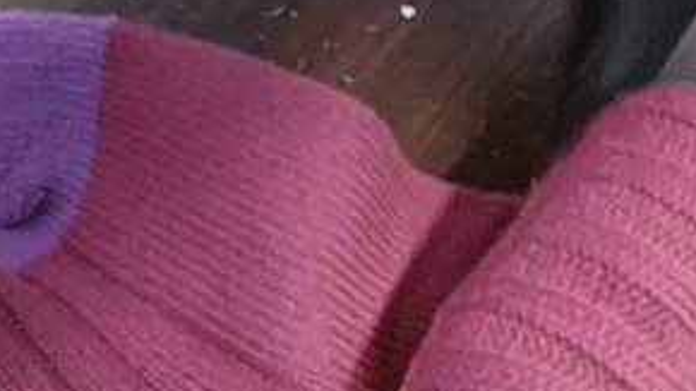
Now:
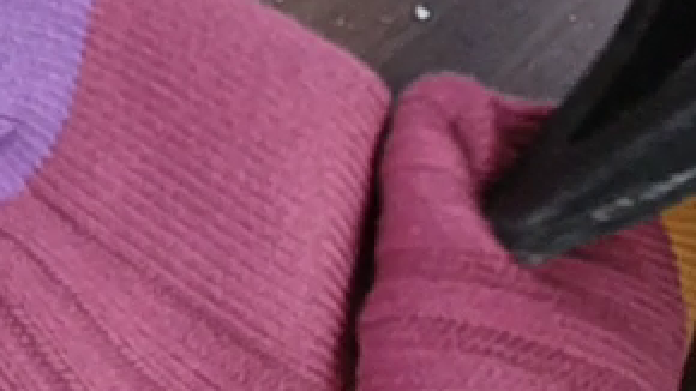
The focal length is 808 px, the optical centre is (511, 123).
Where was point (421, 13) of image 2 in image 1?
[407, 11]
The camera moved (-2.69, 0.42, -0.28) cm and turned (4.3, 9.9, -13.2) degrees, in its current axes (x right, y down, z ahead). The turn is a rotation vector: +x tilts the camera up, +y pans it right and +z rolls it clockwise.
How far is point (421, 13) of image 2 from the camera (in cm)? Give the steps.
Same point in image 1: (407, 11)
Lens distortion: small
With the camera's turn undone = (407, 11) rotated by (-4.3, -9.9, 13.2) degrees = (286, 31)
Shift in x = 286 - 421 = -135 px
Pixels from centre = 286 - 511 = -225 px
Depth = (focal length * move right - pixels from centre * move ahead) / shift = (808 * (-2.69) - (-225) * (-0.28)) / (-135) = (-2173.52 - 63) / (-135) = -2236.52 / (-135) = 16.6 cm
